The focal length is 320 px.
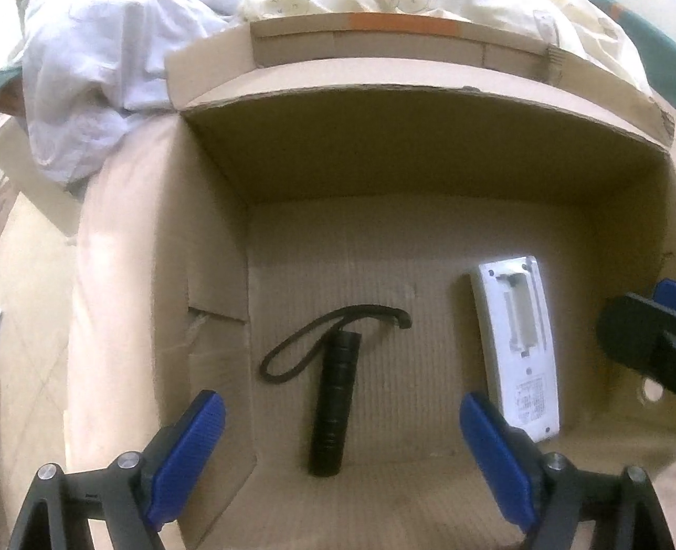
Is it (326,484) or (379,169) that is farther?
(379,169)

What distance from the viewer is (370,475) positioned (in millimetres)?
159

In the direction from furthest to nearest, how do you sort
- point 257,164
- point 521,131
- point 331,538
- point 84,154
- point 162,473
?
point 84,154, point 257,164, point 521,131, point 331,538, point 162,473

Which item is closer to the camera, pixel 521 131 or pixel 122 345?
pixel 521 131

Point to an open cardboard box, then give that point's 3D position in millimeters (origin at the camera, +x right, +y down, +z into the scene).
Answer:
(414, 145), at (38, -66, 152)

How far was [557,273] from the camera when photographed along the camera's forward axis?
0.196 meters

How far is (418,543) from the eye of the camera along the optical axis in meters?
0.089

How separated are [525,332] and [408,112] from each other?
0.142 metres

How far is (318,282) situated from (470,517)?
156 mm

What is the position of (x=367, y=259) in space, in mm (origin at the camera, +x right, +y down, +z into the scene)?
(19, -10, 203)

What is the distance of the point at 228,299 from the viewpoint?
16.7cm

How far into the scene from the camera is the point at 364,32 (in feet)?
0.743

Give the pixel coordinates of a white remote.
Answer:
(520, 348)

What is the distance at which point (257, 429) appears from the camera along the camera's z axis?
17.9 cm

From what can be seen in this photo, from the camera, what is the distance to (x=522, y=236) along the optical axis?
0.203m

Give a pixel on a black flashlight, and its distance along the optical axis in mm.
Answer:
(337, 404), 171 mm

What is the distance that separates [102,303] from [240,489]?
0.663ft

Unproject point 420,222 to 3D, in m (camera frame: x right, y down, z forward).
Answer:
(0.054, -0.035, 0.207)

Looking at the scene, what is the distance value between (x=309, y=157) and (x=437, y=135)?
65 mm

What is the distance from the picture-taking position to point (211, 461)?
118 millimetres
